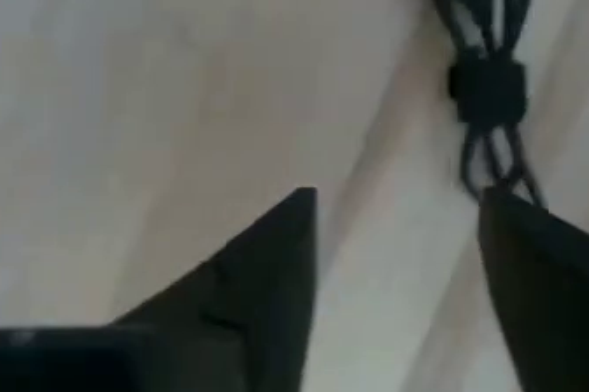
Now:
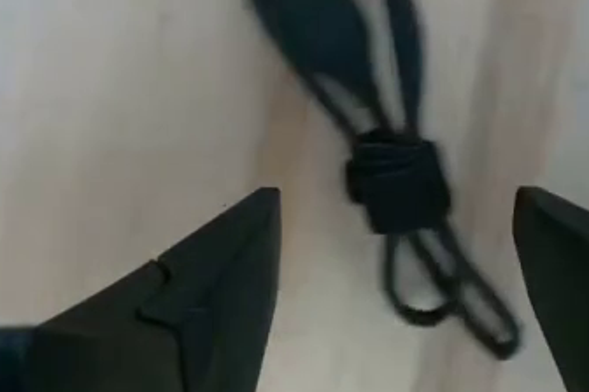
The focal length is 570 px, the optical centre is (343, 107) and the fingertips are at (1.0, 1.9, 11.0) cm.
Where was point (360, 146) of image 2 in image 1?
[464, 56]
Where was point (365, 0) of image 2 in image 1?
out of view
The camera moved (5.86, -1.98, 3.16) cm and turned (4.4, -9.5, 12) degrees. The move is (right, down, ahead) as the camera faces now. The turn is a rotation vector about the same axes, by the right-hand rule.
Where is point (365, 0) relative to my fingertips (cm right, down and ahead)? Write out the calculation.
In image 1: out of view, so can't triangulate
Estimated depth ≈ 12.7 cm
Right of the camera = (x - centre x) · depth / focal length = (365 - 343) · 12.7 / 570 = 0.5 cm
Down from the camera = (y - centre y) · depth / focal length = (0 - 107) · 12.7 / 570 = -2.4 cm
Offset = (right, down, depth) - fingertips = (0.5, -2.4, 12.7) - (1.0, 1.9, 11.0) = (-0.5, -4.3, 1.7) cm
Between the fingers? no
